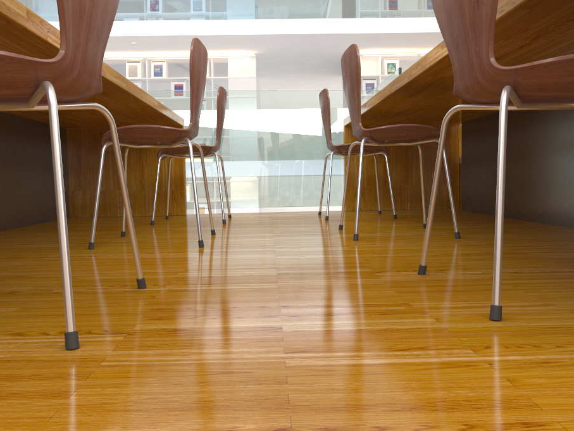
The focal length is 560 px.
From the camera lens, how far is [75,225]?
2.85 m

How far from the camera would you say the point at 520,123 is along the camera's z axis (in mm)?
2738

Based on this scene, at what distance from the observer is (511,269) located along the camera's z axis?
131 centimetres

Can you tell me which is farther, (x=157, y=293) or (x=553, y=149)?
(x=553, y=149)

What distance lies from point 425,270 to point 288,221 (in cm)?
169

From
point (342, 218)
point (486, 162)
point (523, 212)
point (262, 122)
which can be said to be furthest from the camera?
point (262, 122)

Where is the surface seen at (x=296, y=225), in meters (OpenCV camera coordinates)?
(0.04, 0.05, 2.64)

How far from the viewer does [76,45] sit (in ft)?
2.85

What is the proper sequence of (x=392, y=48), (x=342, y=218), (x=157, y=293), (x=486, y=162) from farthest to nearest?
(x=392, y=48), (x=486, y=162), (x=342, y=218), (x=157, y=293)

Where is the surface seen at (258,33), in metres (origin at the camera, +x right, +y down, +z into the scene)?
(-0.42, -2.65, 8.17)

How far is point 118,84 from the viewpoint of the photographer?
1970 mm

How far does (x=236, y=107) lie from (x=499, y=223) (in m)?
2.95

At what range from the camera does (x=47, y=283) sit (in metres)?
1.22

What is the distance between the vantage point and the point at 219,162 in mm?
3658

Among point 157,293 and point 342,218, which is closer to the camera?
point 157,293

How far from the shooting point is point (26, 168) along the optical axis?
2885 millimetres

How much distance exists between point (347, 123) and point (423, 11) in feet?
18.5

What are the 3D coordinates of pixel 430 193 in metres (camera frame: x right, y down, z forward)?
(0.95, -0.14, 3.73)

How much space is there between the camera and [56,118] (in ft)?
2.52

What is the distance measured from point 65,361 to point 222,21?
807cm

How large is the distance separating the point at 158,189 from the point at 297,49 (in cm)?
626

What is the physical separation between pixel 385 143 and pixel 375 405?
5.53ft

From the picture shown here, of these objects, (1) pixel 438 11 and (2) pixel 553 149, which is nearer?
(1) pixel 438 11
